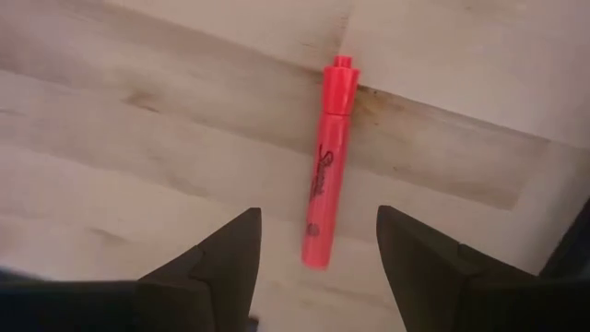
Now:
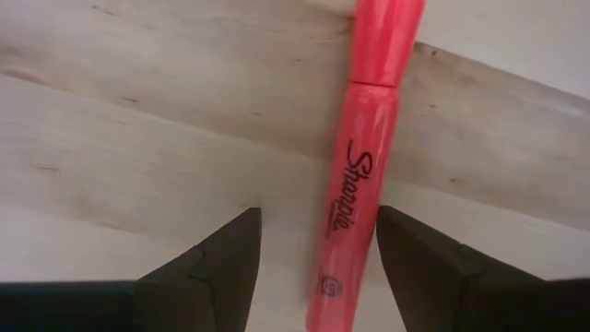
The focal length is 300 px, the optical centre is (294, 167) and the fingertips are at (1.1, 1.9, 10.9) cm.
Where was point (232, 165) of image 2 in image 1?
[252, 155]
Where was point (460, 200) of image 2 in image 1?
[400, 181]
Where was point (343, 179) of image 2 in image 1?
[317, 166]
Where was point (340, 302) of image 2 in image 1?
[319, 239]
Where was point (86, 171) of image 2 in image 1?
[173, 157]
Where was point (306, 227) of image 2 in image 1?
[297, 193]
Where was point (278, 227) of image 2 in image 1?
[279, 193]
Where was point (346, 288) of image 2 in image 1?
[322, 230]
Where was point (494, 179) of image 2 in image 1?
[422, 168]
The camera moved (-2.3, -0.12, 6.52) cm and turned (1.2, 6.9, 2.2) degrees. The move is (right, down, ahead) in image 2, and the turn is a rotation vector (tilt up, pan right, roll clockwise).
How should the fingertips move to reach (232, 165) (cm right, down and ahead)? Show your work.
Same point in image 1: (252, 155)
Lens distortion: small
With the camera's turn undone = (252, 155) rotated by (-1.2, -6.9, -2.2) degrees = (214, 163)
Shift in x = 214 - 232 = -18 px
Pixels from centre = 214 - 294 = -80 px
Depth = (focal length * move right - pixels from centre * move ahead) / shift = (300 * (-2.3) - (-80) * 6.52) / (-18) = (-690 - (-521.6)) / (-18) = -168.4 / (-18) = 9.4 cm
Right of the camera = (x - centre x) * depth / focal length = (232 - 294) * 9.4 / 300 = -1.9 cm
Down from the camera = (y - centre y) * depth / focal length = (165 - 167) * 9.4 / 300 = -0.1 cm
Offset = (right, down, depth) - fingertips = (-1.9, -0.1, 9.4) - (1.1, 1.9, 10.9) = (-3.0, -2.0, -1.5) cm
Between the fingers? no
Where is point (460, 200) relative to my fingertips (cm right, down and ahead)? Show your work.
Same point in image 1: (400, 181)
Lens distortion: small
With the camera's turn undone = (400, 181) rotated by (-1.2, -6.9, -2.2) degrees = (361, 183)
Shift in x = 361 - 460 = -99 px
Pixels from centre = 361 - 294 = 67 px
Depth = (focal length * move right - pixels from centre * move ahead) / shift = (300 * (-2.3) - 67 * 6.52) / (-99) = (-690 - 436.84) / (-99) = -1126.84 / (-99) = 11.4 cm
Right of the camera = (x - centre x) * depth / focal length = (460 - 294) * 11.4 / 300 = 6.3 cm
Down from the camera = (y - centre y) * depth / focal length = (200 - 167) * 11.4 / 300 = 1.3 cm
Offset = (right, down, depth) - fingertips = (6.3, 1.3, 11.4) - (1.1, 1.9, 10.9) = (5.2, -0.6, 0.5) cm
Between the fingers? no
